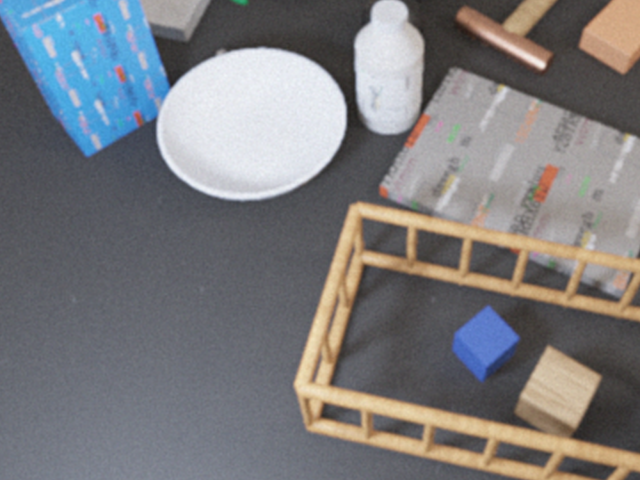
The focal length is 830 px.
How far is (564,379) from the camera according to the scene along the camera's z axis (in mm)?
638

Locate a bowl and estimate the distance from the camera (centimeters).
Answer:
(251, 123), 82.5 centimeters

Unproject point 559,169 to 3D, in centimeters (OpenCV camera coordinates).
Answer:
(22.6, -6.5, 76.4)

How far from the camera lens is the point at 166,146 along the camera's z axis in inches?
30.46

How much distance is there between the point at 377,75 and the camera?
73.8cm

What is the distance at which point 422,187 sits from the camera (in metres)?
0.766

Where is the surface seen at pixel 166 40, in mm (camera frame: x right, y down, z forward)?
(-161, -211, 889)

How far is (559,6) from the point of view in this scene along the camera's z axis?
88.2cm

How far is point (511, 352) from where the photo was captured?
686 mm

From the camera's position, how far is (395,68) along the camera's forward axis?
72.7 cm

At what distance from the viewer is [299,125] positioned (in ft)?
2.689
